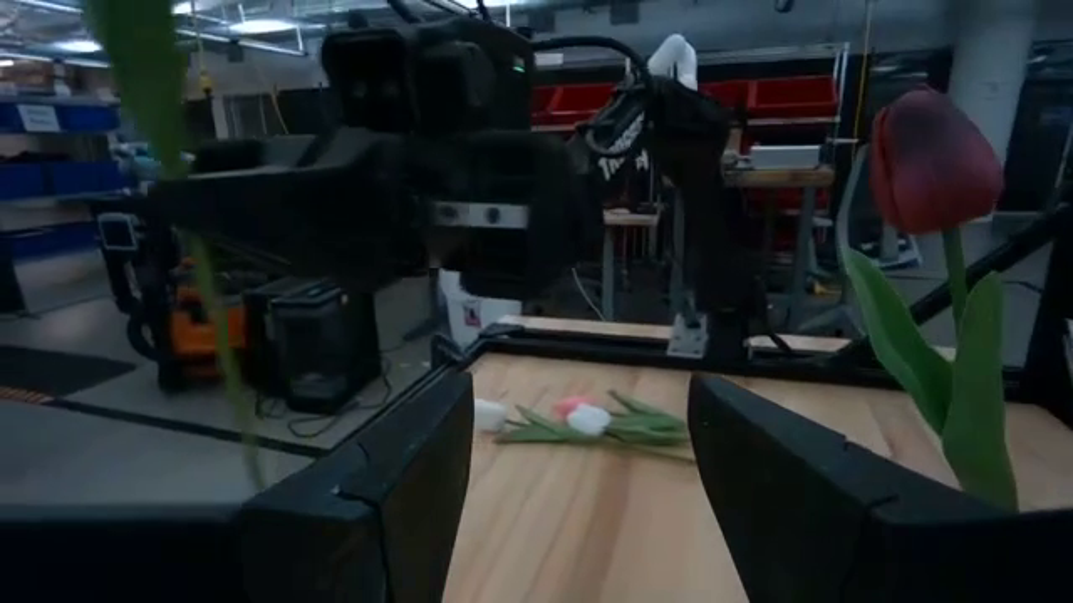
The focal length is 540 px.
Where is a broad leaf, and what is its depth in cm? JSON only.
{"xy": [907, 357], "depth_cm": 19.0}
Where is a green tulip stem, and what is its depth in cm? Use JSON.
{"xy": [951, 235], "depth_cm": 17.4}
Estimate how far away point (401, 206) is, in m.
0.21
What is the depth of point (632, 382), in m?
0.74
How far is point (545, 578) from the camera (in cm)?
41.8
